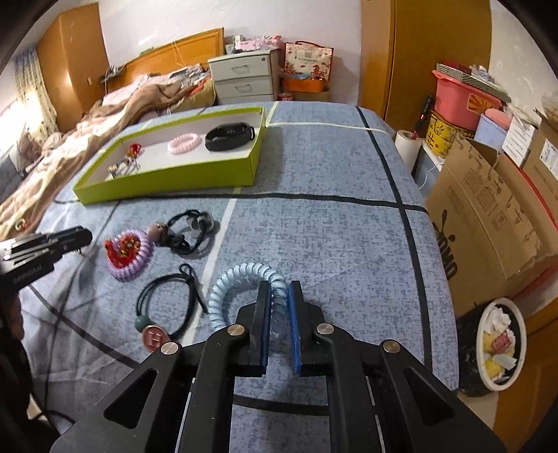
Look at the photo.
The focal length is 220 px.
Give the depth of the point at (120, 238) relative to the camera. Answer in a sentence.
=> I'd say 168 millimeters.
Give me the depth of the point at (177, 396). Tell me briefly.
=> Looks like 47 millimeters.
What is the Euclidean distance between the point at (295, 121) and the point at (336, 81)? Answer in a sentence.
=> They're about 1553 millimeters apart.
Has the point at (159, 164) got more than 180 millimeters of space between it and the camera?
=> Yes
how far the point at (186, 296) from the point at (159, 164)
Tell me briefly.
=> Roughly 206 millimeters.
